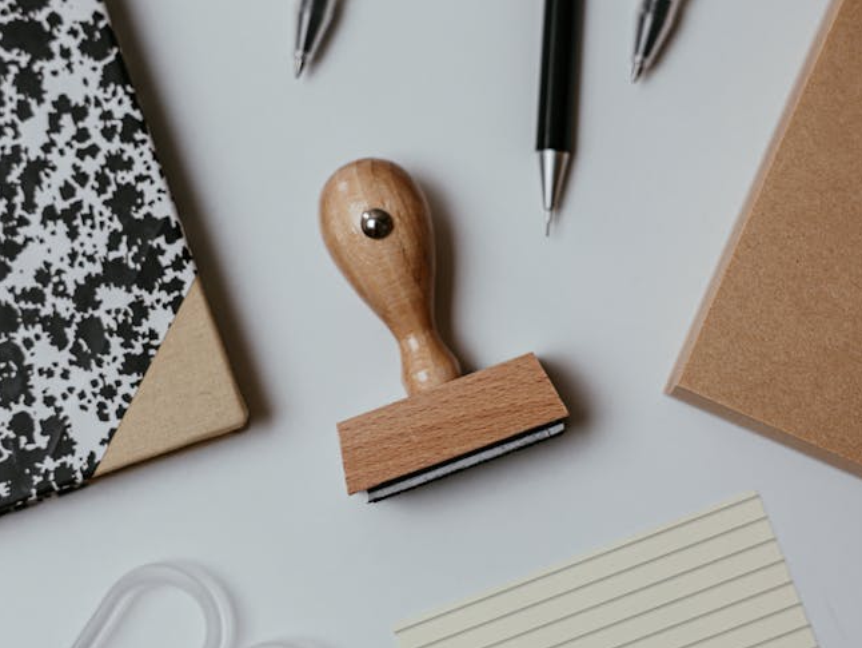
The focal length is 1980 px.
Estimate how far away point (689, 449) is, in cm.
43.4
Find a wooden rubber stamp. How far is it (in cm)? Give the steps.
Pixel: (430, 370)
Opposite edges: (352, 163), (463, 466)
Apparent size = sqrt((463 - 352)^2 + (466 - 163)^2) = 323 px
Physical size: about 6.8 cm
Depth = focal length * physical size / apparent size = 1980 * 6.8 / 323 = 41.7 cm
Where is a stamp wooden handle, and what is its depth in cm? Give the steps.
Pixel: (388, 262)
Opposite edges: (352, 163), (434, 388)
Apparent size = sqrt((434 - 352)^2 + (388 - 163)^2) = 239 px
Physical size: about 5.1 cm
Depth = focal length * physical size / apparent size = 1980 * 5.1 / 239 = 42.3 cm
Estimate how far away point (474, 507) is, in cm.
43.2
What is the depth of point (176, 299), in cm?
42.8
